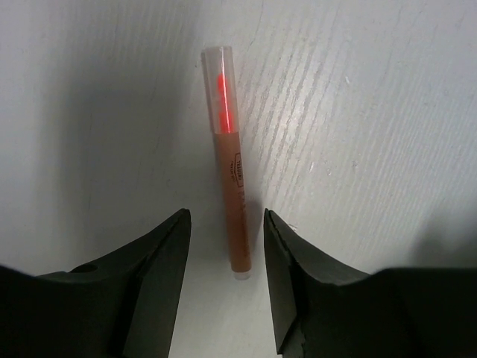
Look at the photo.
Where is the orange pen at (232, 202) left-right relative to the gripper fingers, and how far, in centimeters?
0.3 cm right.
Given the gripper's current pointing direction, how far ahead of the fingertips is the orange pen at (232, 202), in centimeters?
0.7 cm.
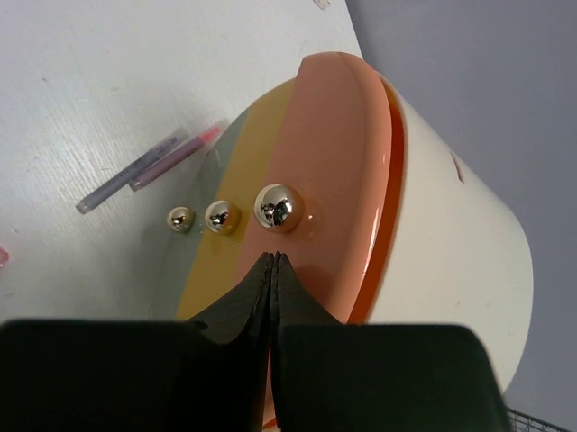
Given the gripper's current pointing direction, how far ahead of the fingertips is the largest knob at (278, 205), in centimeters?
2.2 cm.
